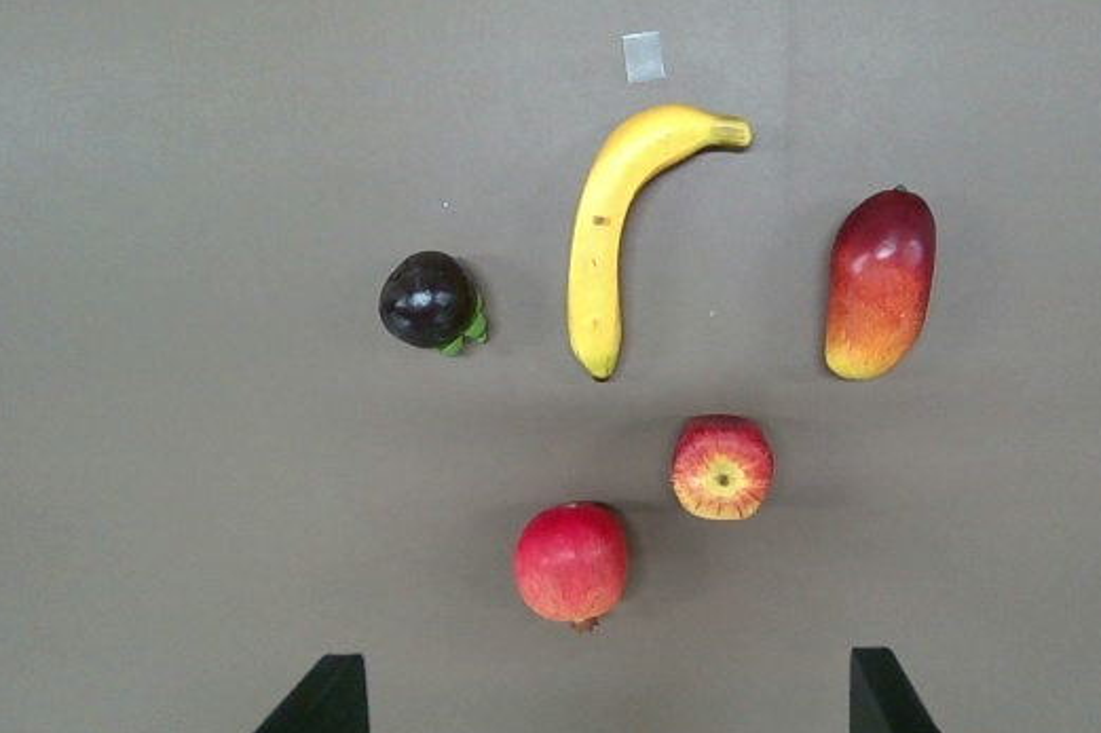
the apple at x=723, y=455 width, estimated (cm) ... 6.3
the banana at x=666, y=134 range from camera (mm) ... 507
